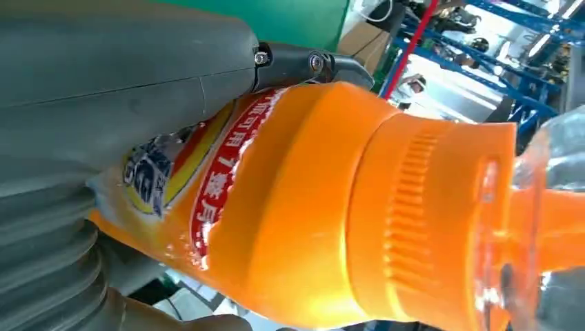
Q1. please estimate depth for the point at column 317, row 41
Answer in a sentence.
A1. The distance between the lens and the point at column 317, row 41 is 68.0 cm.

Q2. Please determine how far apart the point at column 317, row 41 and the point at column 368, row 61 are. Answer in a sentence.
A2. Measured point to point, the point at column 317, row 41 and the point at column 368, row 61 are 21.4 cm apart.

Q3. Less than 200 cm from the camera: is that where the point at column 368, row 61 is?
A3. yes

